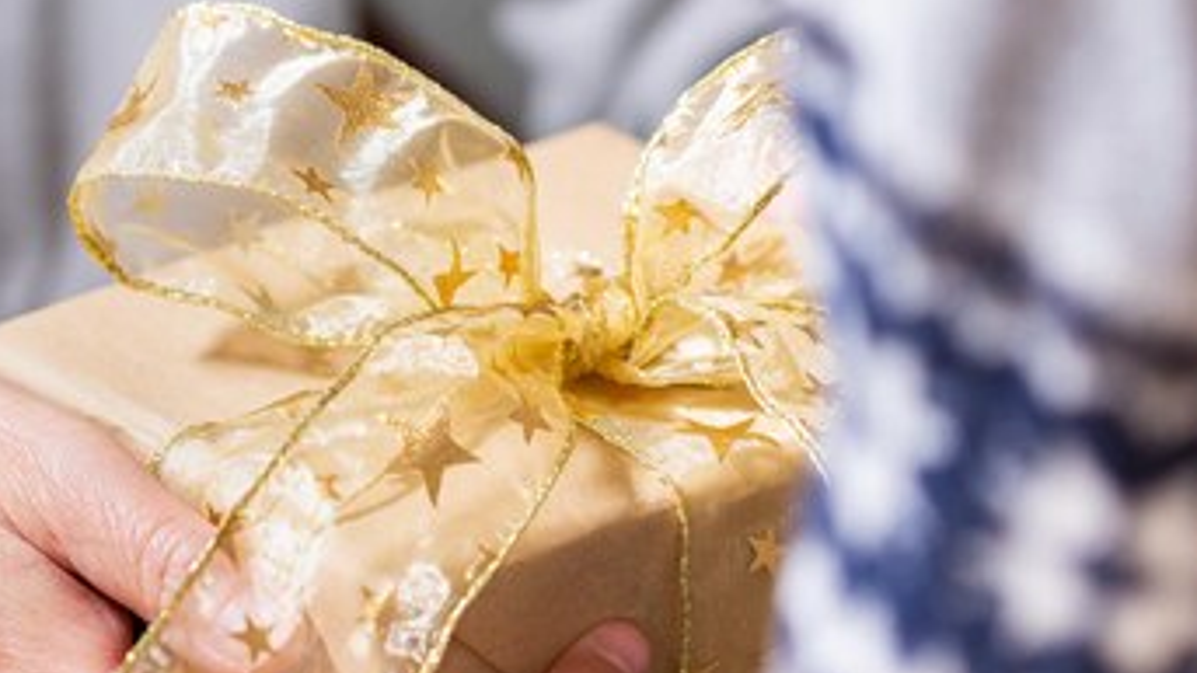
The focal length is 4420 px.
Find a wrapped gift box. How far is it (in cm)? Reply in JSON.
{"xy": [553, 552], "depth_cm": 92.0}
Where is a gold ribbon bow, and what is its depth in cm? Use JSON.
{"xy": [406, 402], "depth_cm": 92.7}
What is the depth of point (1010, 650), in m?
0.688
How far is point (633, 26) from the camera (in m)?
1.330
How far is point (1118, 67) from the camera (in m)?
0.671
